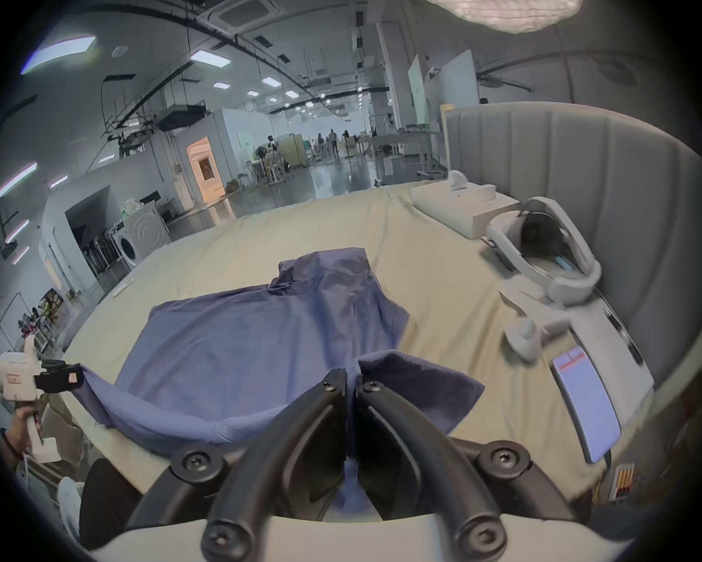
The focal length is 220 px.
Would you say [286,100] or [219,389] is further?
[286,100]

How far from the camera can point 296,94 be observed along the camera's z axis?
505.8 cm

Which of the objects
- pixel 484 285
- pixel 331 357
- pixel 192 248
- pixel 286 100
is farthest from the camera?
pixel 286 100

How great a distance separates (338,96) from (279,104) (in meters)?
1.901

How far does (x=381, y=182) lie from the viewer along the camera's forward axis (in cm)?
296.5

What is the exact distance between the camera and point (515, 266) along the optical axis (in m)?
0.313

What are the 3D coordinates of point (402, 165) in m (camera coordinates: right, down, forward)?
(1.096, -2.443, 4.103)

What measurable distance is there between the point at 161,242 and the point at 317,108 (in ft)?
19.585

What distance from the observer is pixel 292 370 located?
0.272 m

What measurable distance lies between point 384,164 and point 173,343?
379.5 centimetres

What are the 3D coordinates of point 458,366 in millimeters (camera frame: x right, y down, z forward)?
(134, 105, 234)

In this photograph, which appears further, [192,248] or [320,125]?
[320,125]

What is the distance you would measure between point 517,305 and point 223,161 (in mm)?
7800

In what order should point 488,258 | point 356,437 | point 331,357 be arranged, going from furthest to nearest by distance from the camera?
1. point 488,258
2. point 331,357
3. point 356,437

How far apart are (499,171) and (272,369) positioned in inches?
30.14

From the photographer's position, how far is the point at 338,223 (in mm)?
663

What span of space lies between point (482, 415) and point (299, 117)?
7632 millimetres

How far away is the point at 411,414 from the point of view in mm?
66

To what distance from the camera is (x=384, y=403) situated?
0.242 feet

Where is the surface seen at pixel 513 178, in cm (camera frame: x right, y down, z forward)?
(46.0, -28.8, 45.3)

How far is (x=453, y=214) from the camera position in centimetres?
48.8

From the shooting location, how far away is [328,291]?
35.9 centimetres
